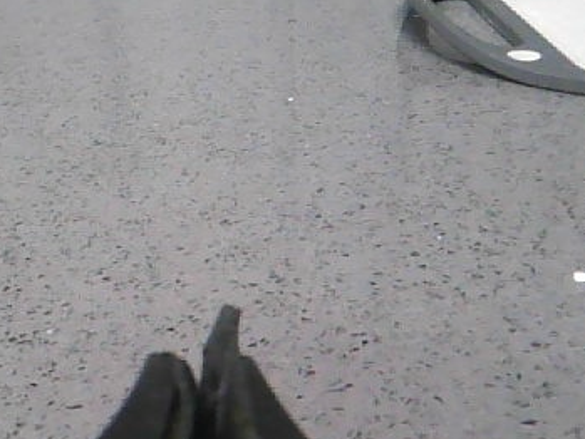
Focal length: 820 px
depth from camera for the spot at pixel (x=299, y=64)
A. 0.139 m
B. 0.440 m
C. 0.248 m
B.
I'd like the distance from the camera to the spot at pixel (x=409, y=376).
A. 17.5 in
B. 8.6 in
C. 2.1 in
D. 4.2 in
B.
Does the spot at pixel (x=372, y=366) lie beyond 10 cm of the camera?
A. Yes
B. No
A.
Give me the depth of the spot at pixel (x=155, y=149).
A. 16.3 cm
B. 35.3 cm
B.
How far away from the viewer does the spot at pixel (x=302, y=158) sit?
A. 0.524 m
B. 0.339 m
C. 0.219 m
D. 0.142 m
B.
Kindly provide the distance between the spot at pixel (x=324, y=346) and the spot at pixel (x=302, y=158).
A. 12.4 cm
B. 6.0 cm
A.
